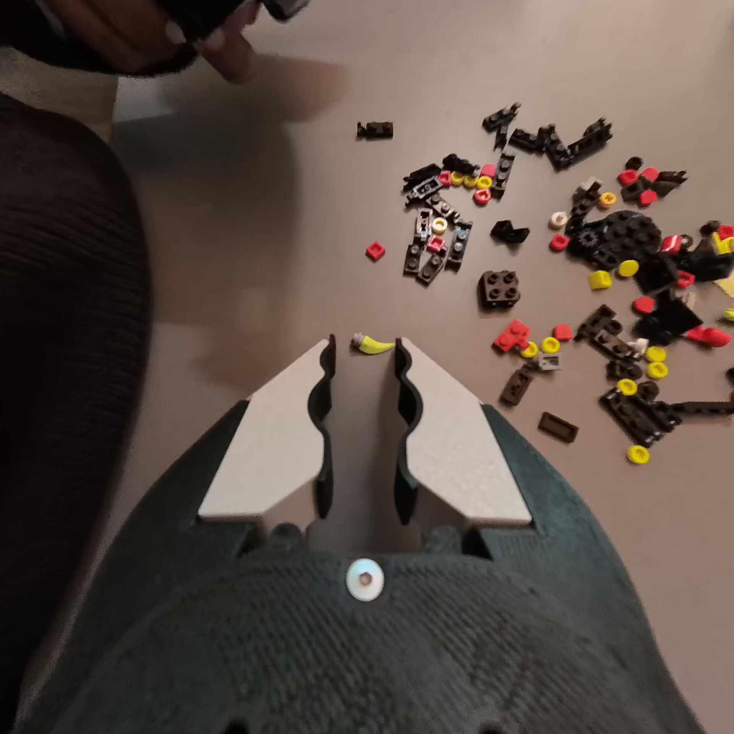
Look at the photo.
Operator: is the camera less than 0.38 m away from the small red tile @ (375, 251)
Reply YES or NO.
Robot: YES
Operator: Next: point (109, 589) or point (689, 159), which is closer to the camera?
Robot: point (109, 589)
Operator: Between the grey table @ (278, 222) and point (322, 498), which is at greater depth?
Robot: grey table @ (278, 222)
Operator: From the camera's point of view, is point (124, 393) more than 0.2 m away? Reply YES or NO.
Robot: NO
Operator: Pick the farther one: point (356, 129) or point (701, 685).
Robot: point (356, 129)
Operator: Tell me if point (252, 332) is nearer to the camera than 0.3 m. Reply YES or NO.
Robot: YES
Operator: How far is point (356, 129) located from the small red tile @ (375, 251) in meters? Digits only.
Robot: 0.086
